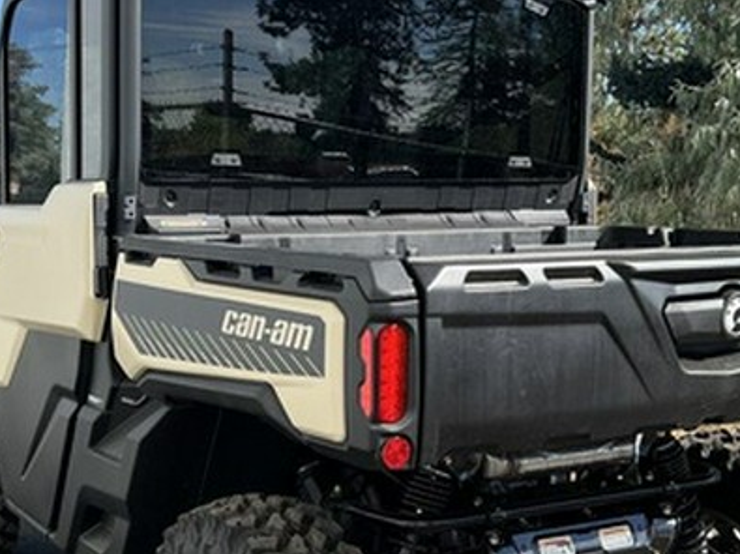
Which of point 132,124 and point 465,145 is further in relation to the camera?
point 465,145

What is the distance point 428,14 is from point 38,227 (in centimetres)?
147

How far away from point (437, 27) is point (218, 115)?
844mm

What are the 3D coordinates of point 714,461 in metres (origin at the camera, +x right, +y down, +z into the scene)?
(1.10, 0.59, 4.14)

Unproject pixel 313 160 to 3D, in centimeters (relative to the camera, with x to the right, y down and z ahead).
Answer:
(-18, -37, 422)

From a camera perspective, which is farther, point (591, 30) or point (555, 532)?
point (591, 30)

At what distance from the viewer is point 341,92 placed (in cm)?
423

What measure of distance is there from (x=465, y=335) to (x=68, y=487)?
6.10 ft

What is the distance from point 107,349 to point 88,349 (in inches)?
4.9

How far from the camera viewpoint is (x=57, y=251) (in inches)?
162

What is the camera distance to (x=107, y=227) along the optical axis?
382cm

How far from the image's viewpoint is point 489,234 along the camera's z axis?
4.44 meters

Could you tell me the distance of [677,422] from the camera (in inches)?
125

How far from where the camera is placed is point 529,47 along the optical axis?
179 inches

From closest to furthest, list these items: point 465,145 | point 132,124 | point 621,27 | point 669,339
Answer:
point 669,339 < point 132,124 < point 465,145 < point 621,27

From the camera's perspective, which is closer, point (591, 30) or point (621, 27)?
point (591, 30)

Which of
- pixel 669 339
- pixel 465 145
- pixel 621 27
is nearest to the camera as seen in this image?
pixel 669 339

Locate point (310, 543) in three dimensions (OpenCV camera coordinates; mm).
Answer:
(-151, 674, 3200)

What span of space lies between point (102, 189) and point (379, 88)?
3.34 ft

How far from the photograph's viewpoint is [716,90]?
927cm

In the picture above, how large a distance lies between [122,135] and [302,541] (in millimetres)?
1346

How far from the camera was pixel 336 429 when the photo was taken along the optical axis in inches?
112

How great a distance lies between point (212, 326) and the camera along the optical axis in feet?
10.7
